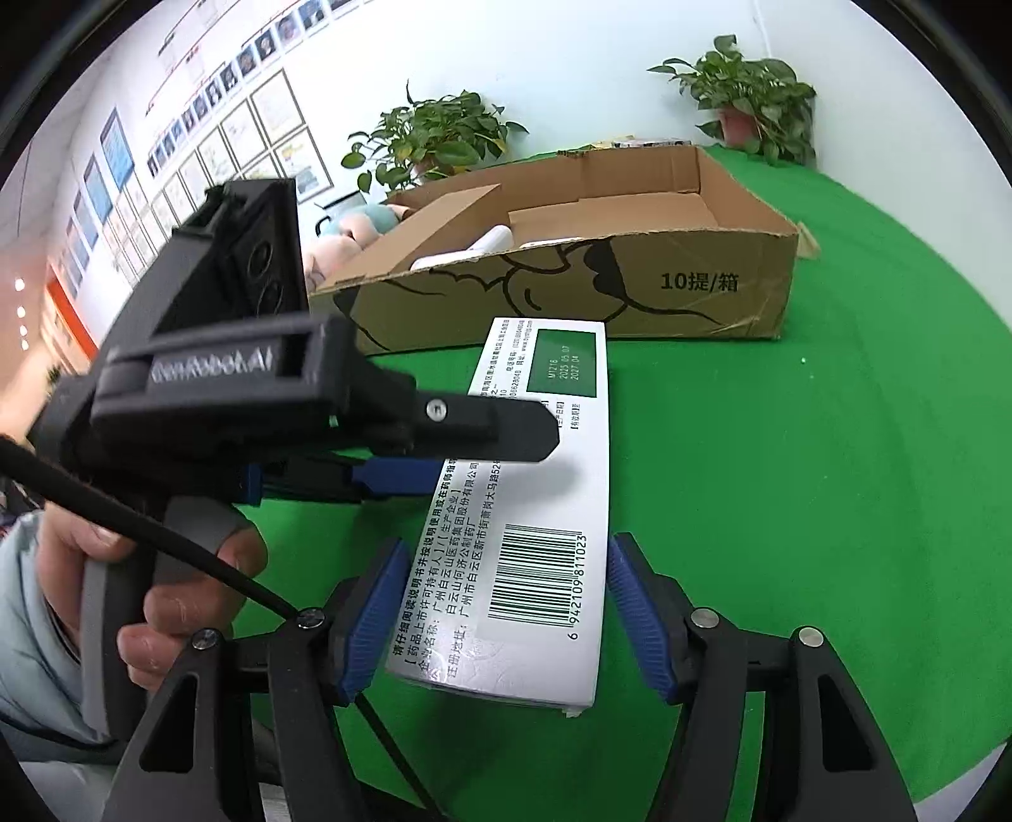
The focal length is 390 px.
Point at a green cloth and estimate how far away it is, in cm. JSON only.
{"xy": [823, 478], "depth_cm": 15.1}
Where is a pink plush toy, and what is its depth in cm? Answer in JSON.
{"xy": [360, 226], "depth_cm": 35.1}
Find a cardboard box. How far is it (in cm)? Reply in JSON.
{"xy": [655, 243], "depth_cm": 18.8}
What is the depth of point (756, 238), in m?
0.16
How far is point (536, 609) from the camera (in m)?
0.11
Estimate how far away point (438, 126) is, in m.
0.84
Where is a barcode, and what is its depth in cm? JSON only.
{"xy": [532, 589], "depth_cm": 11.8}
